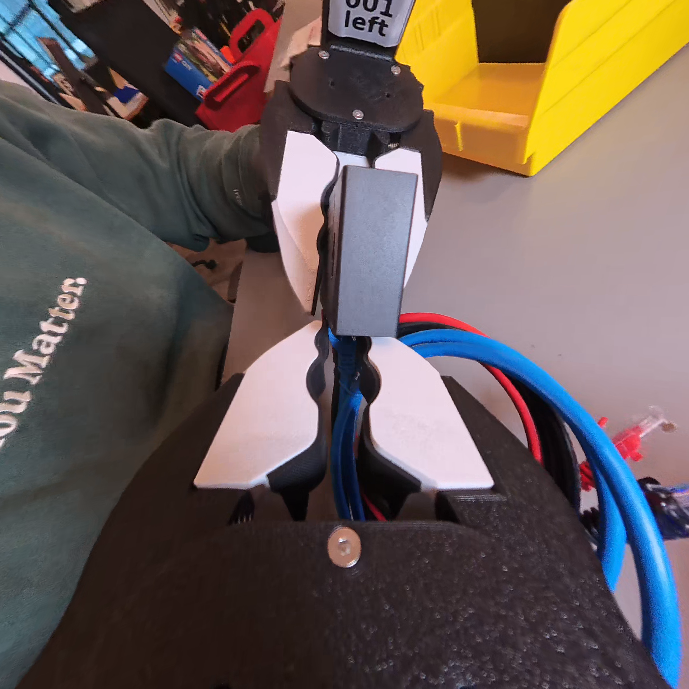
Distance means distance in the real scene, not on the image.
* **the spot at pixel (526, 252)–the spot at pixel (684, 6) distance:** 19.3 centimetres
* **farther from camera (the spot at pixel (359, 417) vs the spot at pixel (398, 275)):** the spot at pixel (359, 417)
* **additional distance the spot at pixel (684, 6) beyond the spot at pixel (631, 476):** 10.8 centimetres
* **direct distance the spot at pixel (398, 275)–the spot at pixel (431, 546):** 7.6 centimetres
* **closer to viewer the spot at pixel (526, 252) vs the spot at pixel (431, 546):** the spot at pixel (431, 546)
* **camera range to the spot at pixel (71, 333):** 21.4 centimetres
